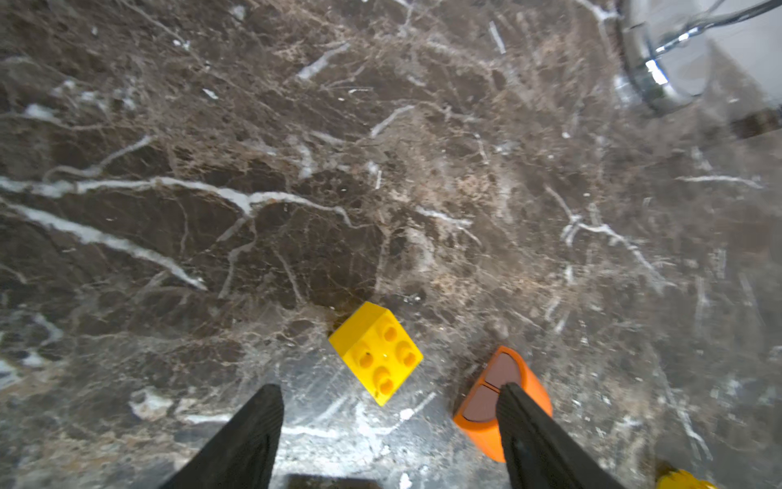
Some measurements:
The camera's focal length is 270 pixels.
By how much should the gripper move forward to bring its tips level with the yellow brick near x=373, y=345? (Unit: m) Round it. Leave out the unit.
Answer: 0.04
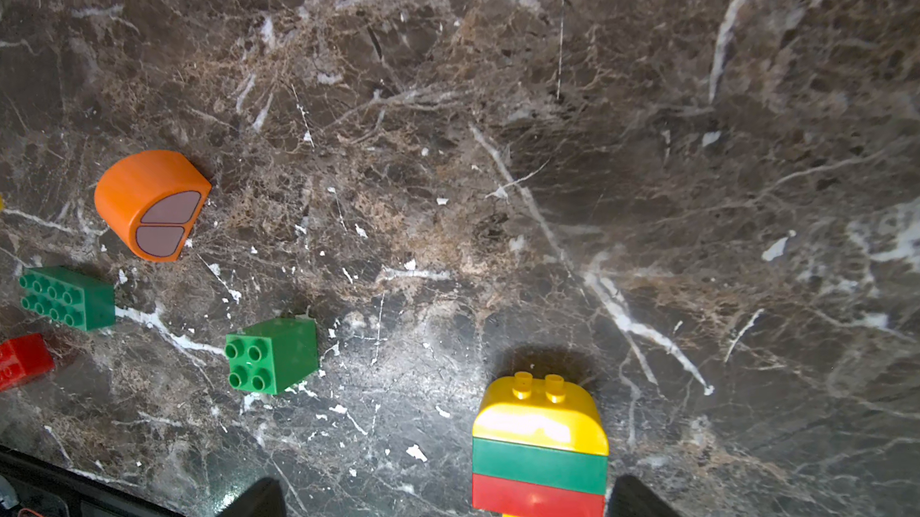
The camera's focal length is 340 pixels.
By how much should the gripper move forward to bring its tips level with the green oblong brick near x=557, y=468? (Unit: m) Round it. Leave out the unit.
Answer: 0.05
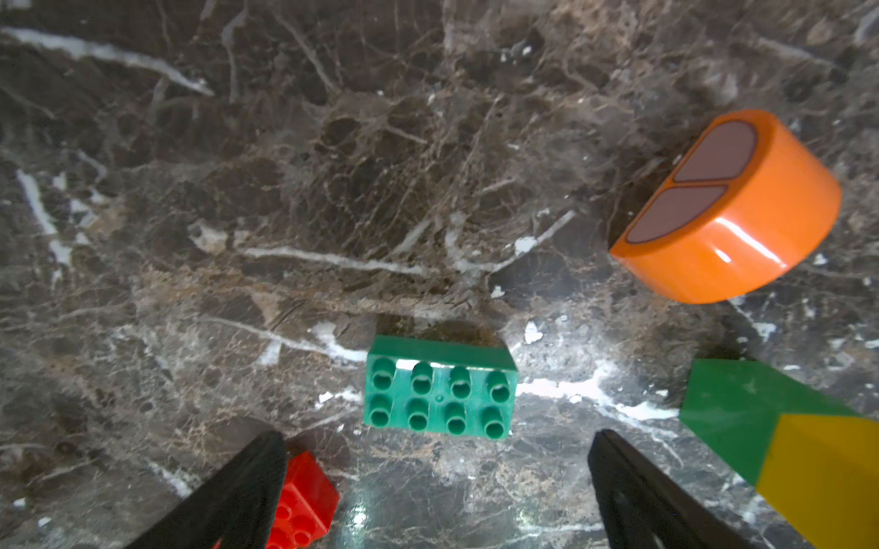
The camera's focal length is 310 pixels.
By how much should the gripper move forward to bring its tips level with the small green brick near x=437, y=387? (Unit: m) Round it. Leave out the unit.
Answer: 0.03
